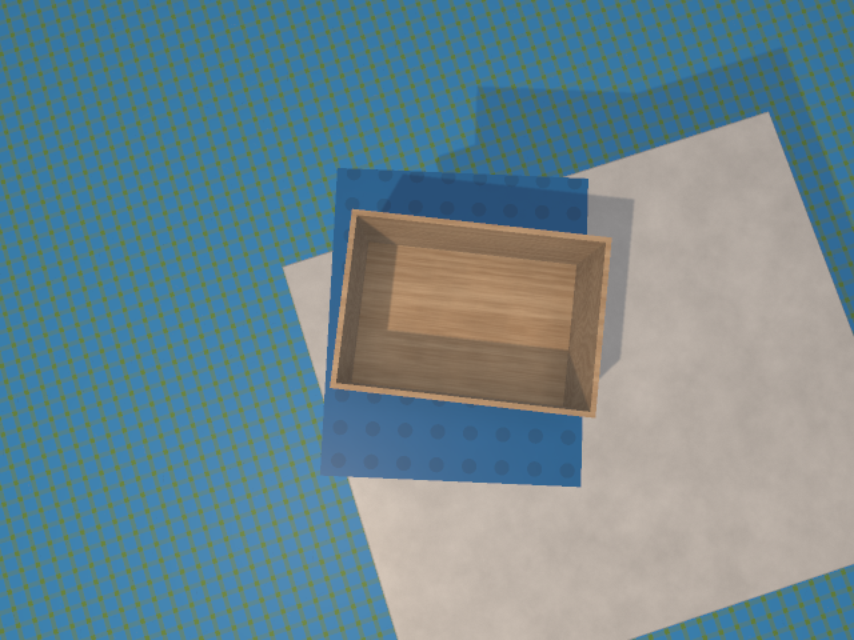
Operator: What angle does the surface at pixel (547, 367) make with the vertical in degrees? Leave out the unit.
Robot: 90
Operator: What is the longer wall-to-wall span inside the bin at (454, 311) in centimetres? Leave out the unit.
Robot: 28.1
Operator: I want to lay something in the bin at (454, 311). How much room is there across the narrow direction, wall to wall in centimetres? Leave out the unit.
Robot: 19.0
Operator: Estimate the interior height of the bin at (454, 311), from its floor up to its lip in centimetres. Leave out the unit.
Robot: 15.1
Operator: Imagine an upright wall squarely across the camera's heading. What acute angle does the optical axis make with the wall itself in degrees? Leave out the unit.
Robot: 5
